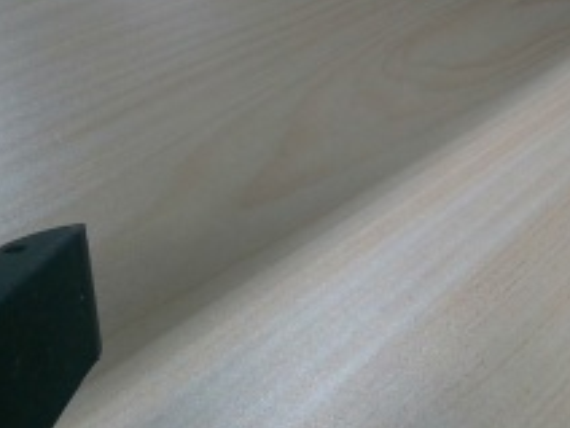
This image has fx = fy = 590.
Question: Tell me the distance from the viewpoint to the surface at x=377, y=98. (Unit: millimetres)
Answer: 211 mm

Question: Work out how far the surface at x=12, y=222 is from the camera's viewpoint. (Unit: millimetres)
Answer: 164 mm

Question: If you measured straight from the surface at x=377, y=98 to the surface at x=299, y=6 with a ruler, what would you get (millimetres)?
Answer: 69 mm

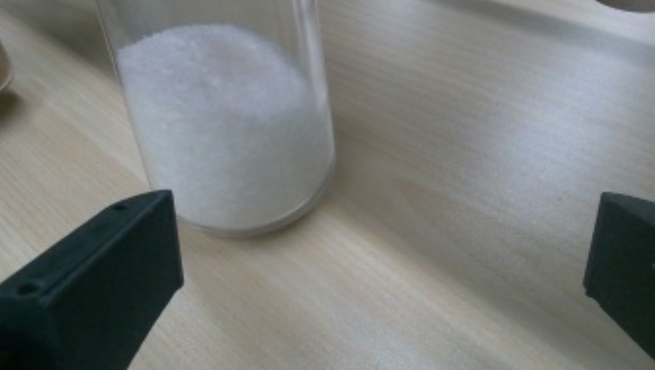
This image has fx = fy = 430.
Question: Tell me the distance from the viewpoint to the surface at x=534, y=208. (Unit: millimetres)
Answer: 184 mm

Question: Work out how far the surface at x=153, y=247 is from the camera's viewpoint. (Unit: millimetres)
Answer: 82 mm

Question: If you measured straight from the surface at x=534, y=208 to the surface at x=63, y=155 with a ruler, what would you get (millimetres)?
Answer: 225 mm

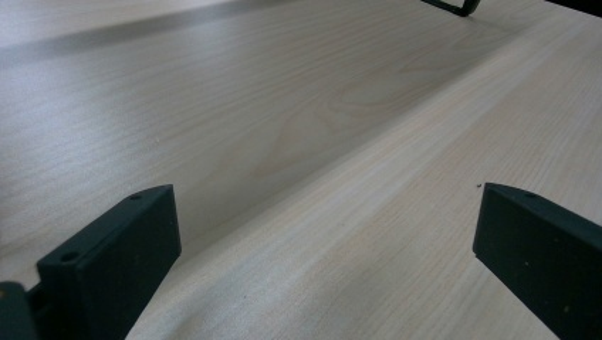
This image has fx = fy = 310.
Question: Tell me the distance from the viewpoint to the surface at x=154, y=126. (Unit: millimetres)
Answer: 190 mm

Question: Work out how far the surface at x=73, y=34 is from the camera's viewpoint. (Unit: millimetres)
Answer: 260 mm

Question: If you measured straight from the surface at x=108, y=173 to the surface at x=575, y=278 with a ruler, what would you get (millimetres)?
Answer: 186 mm

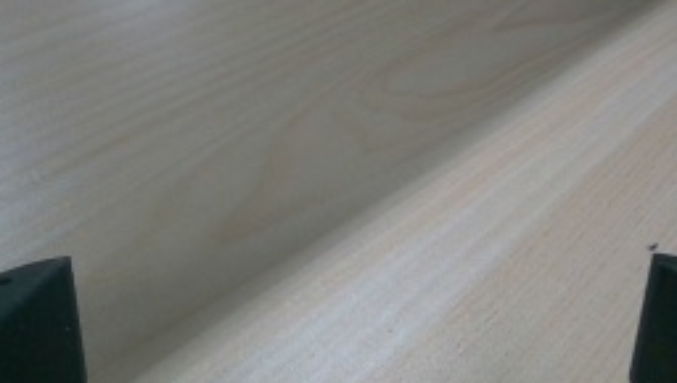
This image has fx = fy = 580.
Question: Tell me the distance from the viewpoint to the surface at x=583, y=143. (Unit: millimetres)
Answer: 222 mm

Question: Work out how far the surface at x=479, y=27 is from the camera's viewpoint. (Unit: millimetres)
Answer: 282 mm

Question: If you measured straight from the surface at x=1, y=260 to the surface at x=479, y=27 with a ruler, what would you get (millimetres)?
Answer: 227 mm

